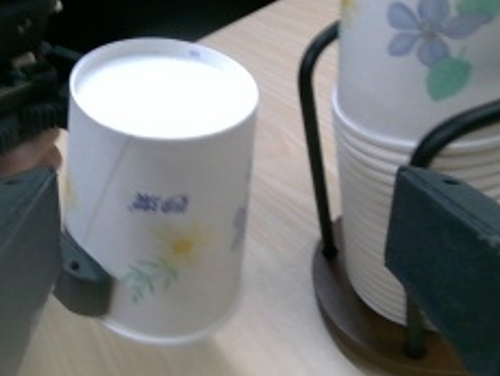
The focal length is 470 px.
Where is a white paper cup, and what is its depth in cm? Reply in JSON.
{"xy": [164, 96], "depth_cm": 13.2}
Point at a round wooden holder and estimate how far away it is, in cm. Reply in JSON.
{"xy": [370, 335], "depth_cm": 20.7}
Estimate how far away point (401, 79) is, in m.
0.143
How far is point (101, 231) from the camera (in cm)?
13.7
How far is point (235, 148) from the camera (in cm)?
12.4
